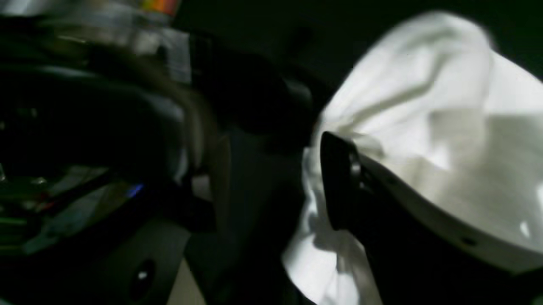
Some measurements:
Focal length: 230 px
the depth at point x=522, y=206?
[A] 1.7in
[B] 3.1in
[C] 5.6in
[C] 5.6in
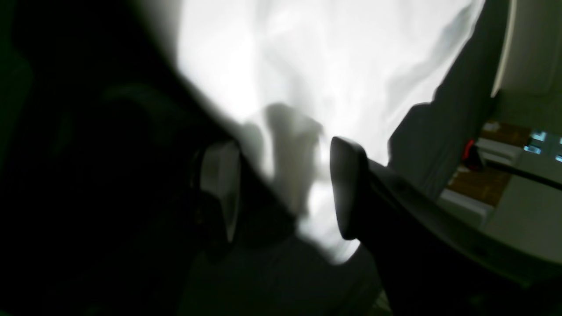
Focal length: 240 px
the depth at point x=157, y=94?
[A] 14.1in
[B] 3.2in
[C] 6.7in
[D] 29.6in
[B] 3.2in
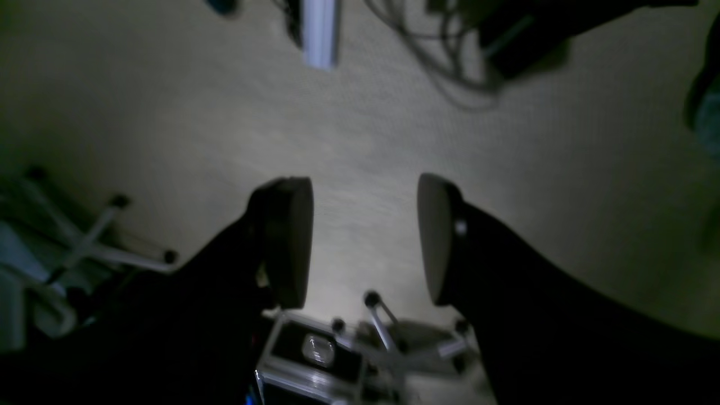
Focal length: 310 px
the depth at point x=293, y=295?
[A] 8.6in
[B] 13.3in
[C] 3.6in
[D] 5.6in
[C] 3.6in
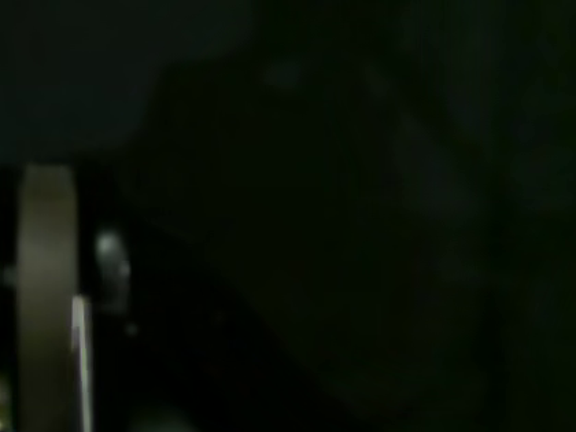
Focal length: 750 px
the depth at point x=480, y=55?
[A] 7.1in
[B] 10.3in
[B] 10.3in
